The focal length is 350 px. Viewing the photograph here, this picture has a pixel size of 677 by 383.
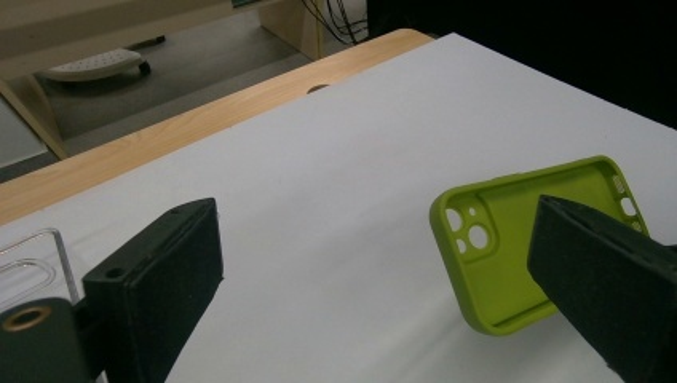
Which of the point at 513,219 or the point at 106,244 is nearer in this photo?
the point at 513,219

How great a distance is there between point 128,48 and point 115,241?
2.004 metres

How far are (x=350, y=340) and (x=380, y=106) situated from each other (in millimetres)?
290

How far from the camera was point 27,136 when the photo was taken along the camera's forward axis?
3.831ft

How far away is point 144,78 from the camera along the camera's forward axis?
172.3 centimetres

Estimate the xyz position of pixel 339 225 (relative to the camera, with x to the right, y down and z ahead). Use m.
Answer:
(0.001, 0.032, 0.317)

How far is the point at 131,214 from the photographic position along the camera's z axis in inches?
13.04

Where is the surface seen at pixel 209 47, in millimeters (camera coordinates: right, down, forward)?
(-720, -805, 1926)

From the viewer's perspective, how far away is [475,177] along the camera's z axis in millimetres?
353

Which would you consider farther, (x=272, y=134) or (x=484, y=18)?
(x=484, y=18)

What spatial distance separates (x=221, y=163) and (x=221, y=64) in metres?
1.628

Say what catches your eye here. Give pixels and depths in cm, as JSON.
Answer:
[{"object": "case", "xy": [511, 240], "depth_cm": 19.2}]

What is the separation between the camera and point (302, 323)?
25.8cm

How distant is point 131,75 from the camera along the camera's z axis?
5.724 feet

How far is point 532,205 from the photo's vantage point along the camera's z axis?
203 mm

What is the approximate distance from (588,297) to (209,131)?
440 mm

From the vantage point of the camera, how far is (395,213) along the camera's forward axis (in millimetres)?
325

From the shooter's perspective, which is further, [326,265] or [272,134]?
[272,134]
